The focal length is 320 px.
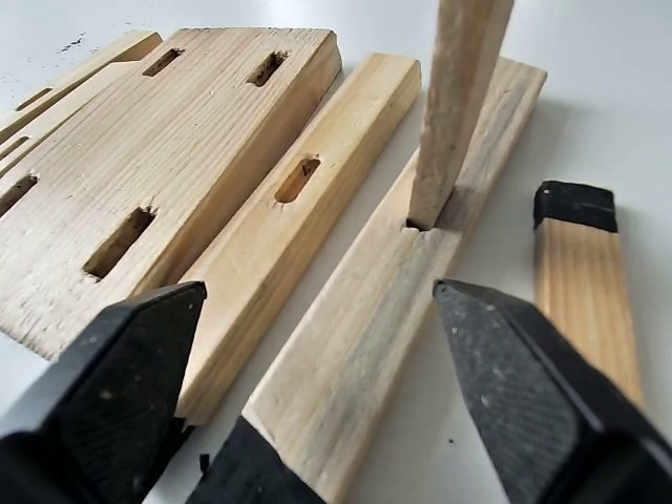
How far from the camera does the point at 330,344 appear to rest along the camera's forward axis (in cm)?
10.6

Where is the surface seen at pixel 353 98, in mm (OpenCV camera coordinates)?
(14, -93, 172)

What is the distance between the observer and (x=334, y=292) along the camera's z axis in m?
0.115

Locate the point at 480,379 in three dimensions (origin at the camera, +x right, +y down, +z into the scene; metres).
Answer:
(0.035, 0.025, 0.073)

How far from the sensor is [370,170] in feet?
0.553

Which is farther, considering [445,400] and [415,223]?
[415,223]

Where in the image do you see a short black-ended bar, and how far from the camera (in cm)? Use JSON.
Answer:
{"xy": [583, 293], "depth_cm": 10.7}

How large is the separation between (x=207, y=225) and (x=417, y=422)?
11.5 centimetres

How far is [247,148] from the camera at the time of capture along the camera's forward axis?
6.18 inches

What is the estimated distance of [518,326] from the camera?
0.062 metres

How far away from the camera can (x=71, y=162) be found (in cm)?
17.2

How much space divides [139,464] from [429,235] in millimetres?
110

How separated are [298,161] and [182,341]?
4.09 inches

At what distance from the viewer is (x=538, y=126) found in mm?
164

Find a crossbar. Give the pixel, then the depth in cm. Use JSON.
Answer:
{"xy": [457, 95], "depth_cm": 8.5}

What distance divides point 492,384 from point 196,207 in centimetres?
12.7

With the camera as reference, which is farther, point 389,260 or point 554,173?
point 554,173

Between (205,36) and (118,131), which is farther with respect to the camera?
(205,36)

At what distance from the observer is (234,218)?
0.459 feet
